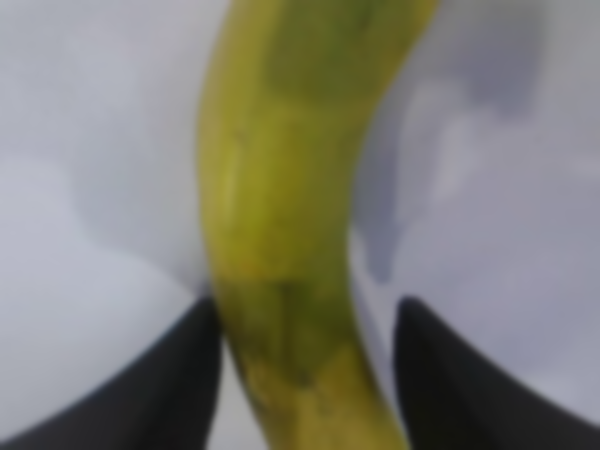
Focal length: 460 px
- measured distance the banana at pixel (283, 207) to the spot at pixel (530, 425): 0.05 m
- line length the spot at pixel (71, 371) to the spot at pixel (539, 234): 0.15 m
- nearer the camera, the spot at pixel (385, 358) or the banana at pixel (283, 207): The banana at pixel (283, 207)
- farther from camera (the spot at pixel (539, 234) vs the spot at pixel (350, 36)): The spot at pixel (539, 234)
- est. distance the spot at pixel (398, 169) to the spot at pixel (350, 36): 0.05 m
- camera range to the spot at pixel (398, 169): 0.13 m
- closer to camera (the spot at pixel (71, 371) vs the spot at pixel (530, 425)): The spot at pixel (530, 425)
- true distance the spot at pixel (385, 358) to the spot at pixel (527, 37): 0.10 m
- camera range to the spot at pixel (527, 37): 0.12 m
